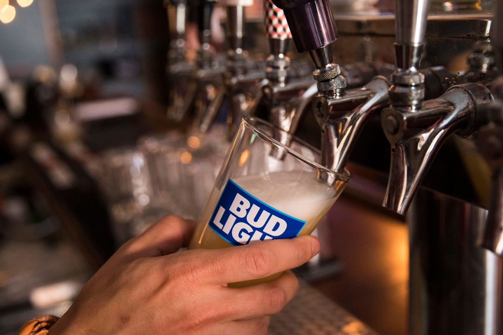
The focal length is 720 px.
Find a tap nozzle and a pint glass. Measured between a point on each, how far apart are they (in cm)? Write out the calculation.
Tap nozzle: pixel (428, 136), depth ≈ 47.0 cm
Pint glass: pixel (267, 190), depth ≈ 54.4 cm
Offset across the image ≈ 11.0 cm
Depth offset = 54.4 − 47.0 = 7.4 cm
Total distance = √(offset across the image² + depth offset²) = √(11.0² + 7.4²) = 13.3 cm
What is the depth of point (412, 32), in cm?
44.5
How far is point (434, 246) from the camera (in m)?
0.64
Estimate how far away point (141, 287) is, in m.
0.52
